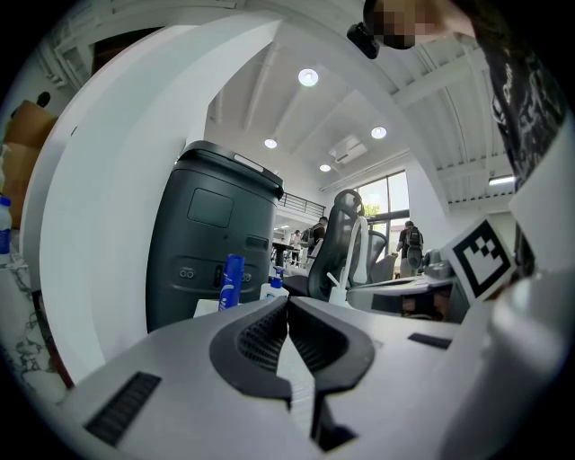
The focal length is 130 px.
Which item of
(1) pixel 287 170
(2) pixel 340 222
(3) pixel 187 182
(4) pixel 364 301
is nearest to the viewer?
(4) pixel 364 301

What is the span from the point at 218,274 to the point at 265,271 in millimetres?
233

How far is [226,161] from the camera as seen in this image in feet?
1.537

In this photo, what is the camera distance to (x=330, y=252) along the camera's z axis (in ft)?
2.552

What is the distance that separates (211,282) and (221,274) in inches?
1.93

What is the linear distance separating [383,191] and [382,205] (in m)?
0.616

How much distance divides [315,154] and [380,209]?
12.602ft

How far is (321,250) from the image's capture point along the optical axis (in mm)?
781

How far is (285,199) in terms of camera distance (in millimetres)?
6609

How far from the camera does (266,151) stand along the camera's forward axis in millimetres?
5687

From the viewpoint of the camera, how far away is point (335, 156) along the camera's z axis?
17.977 feet

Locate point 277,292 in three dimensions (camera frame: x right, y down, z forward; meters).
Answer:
(-0.028, 0.164, 0.337)

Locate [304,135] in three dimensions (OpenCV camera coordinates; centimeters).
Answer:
(68.2, -396.3, 496.8)

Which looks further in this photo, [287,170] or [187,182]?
[287,170]

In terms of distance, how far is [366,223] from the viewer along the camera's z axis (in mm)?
320

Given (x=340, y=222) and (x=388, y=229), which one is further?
(x=388, y=229)

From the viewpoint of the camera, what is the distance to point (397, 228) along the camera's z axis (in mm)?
4423
